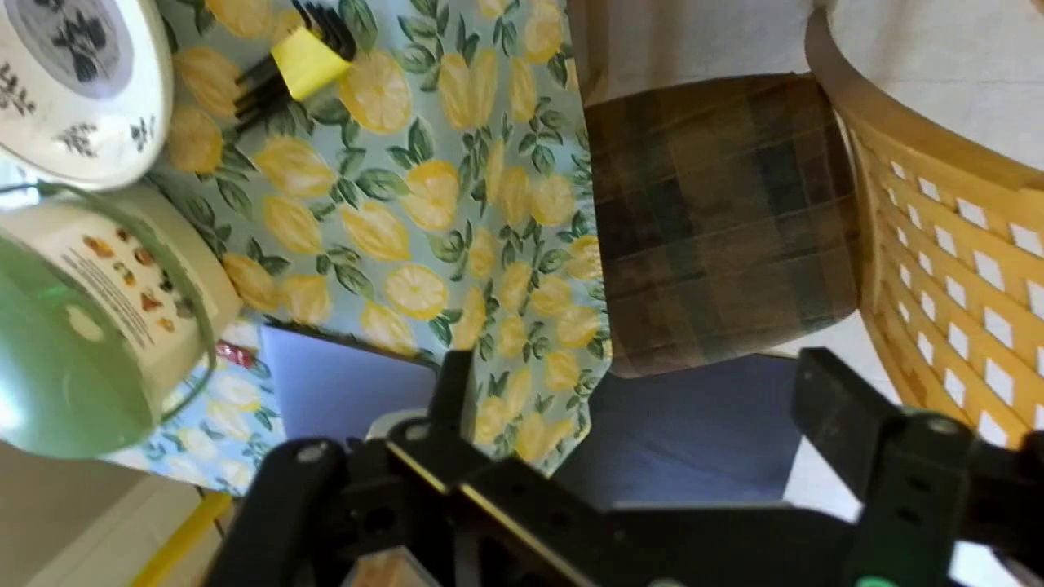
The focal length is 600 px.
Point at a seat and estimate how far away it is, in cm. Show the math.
Position in the image: (727, 220)
Endpoints: (598, 236), (857, 207)
Size in pixels = sqrt((857 - 598)**2 + (236 - 207)**2) = 261 px
True size ~ 34.9 cm
Depth = focal length * true size / size in pixels = 600 * 34.9 / 261 = 80.2 cm
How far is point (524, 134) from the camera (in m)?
0.803
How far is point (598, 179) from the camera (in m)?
0.861
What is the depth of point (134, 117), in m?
0.627
